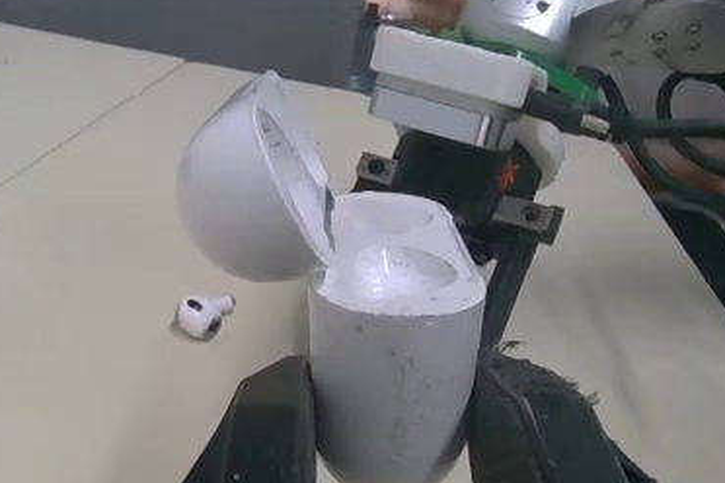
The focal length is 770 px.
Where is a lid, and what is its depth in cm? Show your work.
Position in the image: (254, 182)
Endpoints: (218, 112), (289, 279)
Apparent size = sqrt((289 - 218)^2 + (279 - 112)^2) = 181 px
Actual size: about 2.2 cm
Depth = focal length * actual size / apparent size = 770 * 2.2 / 181 = 9.4 cm
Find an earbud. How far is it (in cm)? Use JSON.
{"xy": [197, 318], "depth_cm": 28.6}
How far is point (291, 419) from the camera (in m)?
0.078
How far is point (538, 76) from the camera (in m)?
0.245
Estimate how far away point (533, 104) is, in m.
0.247
